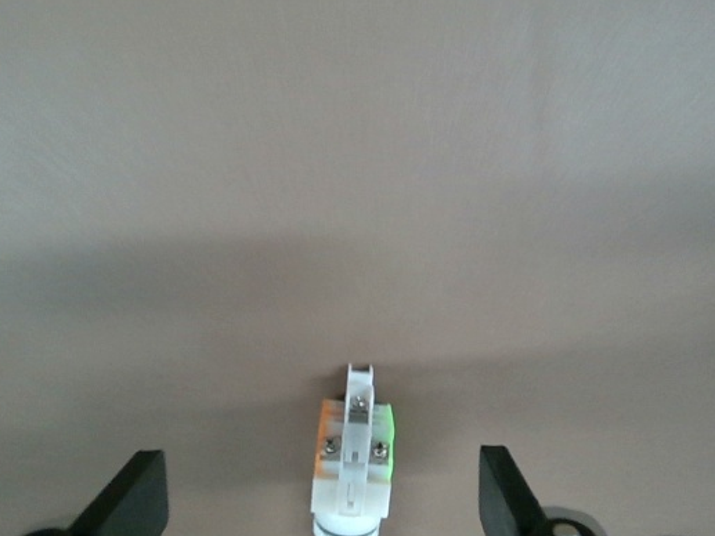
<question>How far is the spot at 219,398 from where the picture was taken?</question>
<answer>Roughly 234 millimeters from the viewpoint.</answer>
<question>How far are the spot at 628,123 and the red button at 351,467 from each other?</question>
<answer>About 176 millimeters.</answer>
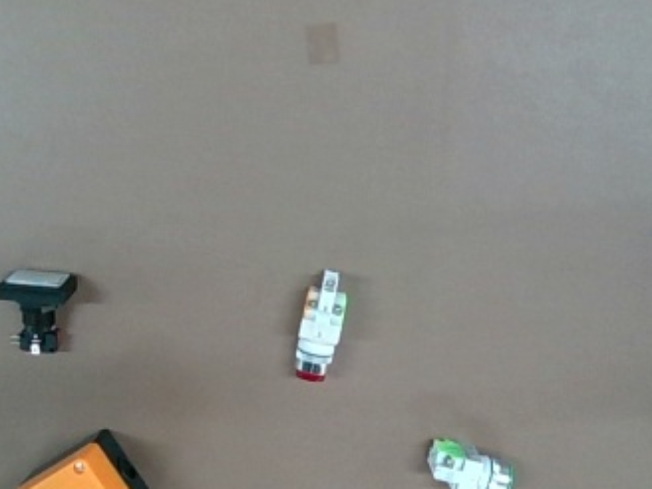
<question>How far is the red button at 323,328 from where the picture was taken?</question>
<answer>Roughly 570 millimeters from the viewpoint.</answer>
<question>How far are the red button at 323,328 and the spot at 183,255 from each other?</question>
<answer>About 123 millimeters.</answer>
